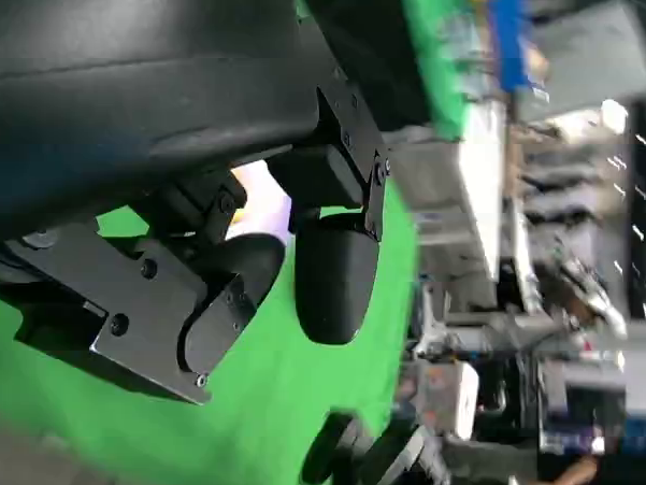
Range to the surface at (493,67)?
106.8 cm

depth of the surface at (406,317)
84.3 cm

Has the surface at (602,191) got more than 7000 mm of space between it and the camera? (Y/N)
N

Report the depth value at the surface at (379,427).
68.6 cm

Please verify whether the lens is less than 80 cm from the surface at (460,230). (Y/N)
N

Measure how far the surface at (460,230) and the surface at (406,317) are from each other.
80.1 cm

